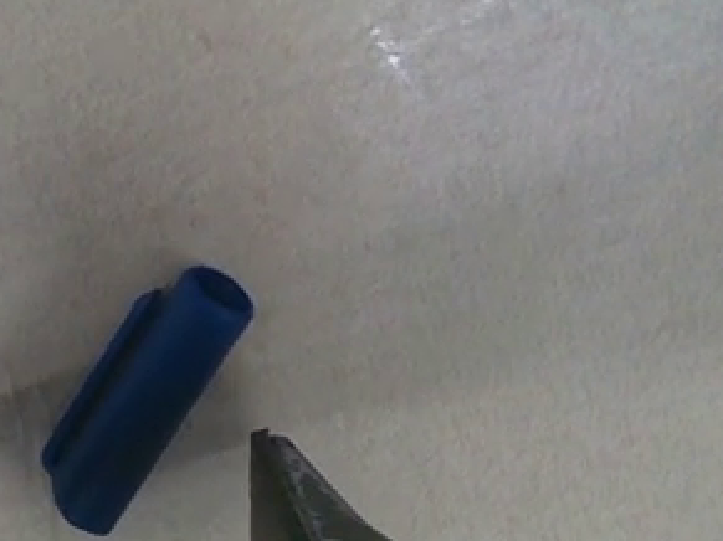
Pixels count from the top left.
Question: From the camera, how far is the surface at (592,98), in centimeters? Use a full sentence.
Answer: The surface at (592,98) has a depth from the camera of 14.0cm.

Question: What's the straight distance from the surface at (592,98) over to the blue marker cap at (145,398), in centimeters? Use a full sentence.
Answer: Taking depth into account, the surface at (592,98) and the blue marker cap at (145,398) are 7.0cm apart.

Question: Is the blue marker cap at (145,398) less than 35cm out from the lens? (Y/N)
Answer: Y.

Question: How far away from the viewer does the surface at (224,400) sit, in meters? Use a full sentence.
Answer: The camera sees the surface at (224,400) at a depth of 0.154m.

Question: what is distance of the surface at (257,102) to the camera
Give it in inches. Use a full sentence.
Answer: The distance from the camera to the surface at (257,102) is 5.2in.

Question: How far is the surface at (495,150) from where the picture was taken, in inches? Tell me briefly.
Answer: The surface at (495,150) sits 5.6in from the camera.

